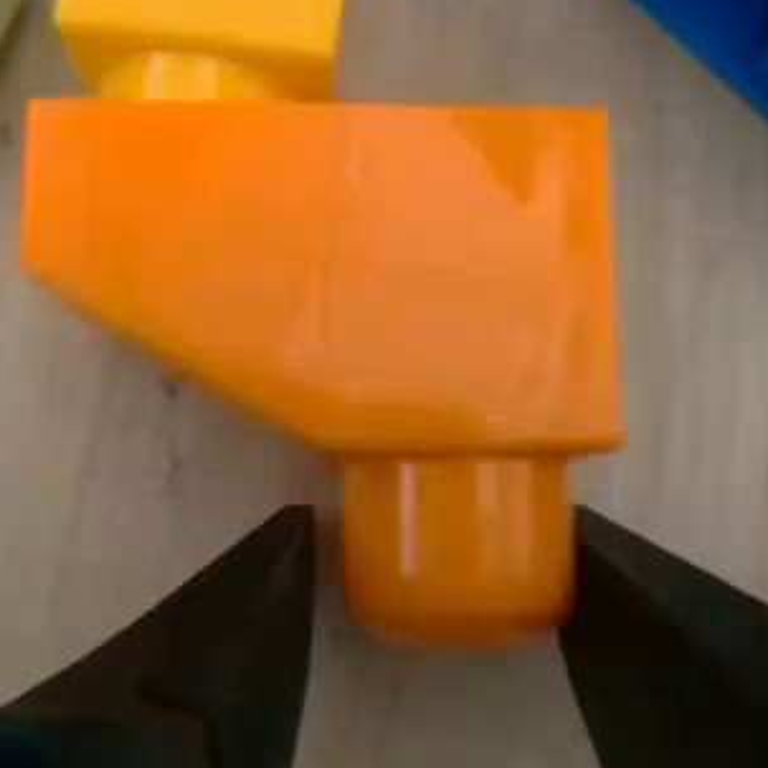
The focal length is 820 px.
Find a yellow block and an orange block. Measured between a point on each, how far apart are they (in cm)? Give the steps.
Yellow block: pixel (206, 1), depth: about 9.0 cm
Orange block: pixel (345, 252), depth: about 8.5 cm
Difference across the image: about 3.2 cm
Depth difference = 9.0 - 8.5 = 0.5 cm
Total distance = sqrt(difference across the image^2 + depth difference^2) = sqrt(3.2^2 + 0.5^2) = 3.2 cm
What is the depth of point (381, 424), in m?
0.085
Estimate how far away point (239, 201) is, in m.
0.085
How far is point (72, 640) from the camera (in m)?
0.108
